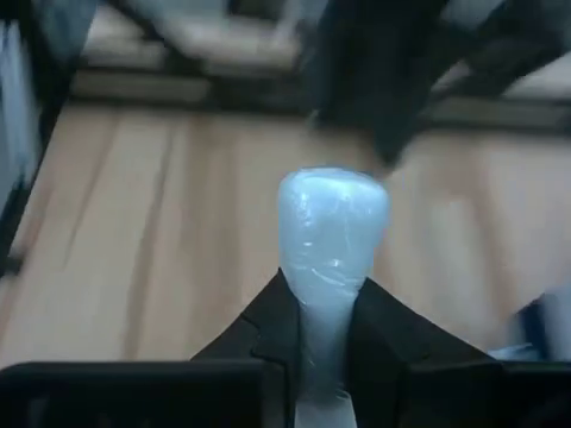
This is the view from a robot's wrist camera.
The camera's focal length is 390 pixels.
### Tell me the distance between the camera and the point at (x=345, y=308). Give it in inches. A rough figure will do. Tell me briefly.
The depth is 3 in.

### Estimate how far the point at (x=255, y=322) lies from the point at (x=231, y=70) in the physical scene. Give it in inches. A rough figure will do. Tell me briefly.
Just about 18 in.

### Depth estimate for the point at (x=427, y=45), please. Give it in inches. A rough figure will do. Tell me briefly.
About 7 in from the camera.

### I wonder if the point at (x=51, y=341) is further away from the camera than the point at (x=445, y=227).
no

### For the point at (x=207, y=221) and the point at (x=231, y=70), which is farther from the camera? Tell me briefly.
I think the point at (x=231, y=70).

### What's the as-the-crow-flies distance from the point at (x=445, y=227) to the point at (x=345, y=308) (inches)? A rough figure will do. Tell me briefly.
roughly 15 in

